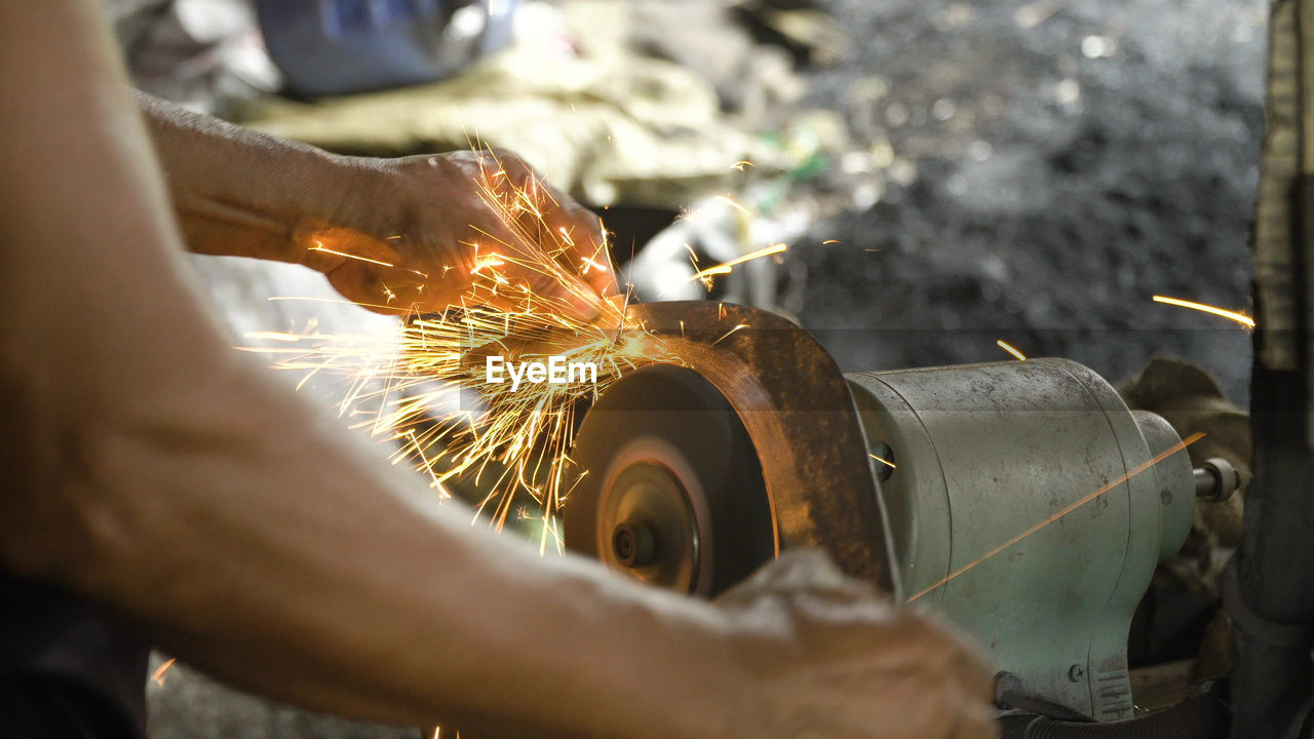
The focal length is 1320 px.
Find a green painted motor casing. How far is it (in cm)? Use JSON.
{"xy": [1014, 488], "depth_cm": 63.6}
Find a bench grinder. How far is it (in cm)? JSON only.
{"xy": [890, 487], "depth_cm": 61.6}
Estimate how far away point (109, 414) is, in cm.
36.4
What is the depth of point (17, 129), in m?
0.36
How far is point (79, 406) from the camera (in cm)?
36.5
